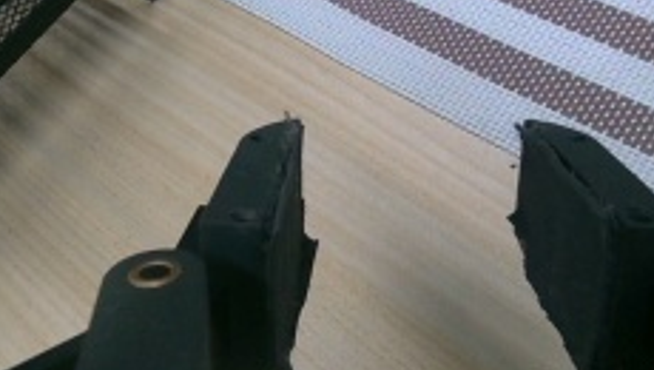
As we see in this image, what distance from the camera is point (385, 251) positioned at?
142 millimetres

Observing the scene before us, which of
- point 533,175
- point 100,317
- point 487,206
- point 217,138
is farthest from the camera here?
point 217,138

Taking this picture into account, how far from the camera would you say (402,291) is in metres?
0.138

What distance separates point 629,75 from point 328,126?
0.075m

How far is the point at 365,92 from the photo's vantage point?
160 mm

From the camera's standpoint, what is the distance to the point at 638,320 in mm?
71

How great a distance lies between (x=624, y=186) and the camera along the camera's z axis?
0.075m

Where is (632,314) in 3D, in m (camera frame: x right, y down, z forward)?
(0.035, 0.015, 0.070)

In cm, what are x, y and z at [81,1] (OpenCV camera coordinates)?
(-8.0, -6.0, 20.1)

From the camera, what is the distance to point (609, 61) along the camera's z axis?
145mm

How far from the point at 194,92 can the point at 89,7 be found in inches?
2.21

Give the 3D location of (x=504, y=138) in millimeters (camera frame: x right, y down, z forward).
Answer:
(42, -11, 145)

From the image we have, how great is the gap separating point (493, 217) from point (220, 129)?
0.246 ft

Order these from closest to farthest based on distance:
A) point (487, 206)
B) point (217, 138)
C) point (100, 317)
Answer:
1. point (100, 317)
2. point (487, 206)
3. point (217, 138)

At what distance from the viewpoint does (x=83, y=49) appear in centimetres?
19.2

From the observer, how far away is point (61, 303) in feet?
0.523

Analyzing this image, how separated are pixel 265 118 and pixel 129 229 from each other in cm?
4.5

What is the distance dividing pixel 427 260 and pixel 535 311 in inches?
0.99

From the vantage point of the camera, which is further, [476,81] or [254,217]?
[476,81]

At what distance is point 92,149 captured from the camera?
0.176m

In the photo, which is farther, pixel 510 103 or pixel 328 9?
pixel 328 9

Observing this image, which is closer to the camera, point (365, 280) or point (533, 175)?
point (533, 175)

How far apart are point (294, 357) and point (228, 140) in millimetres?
59
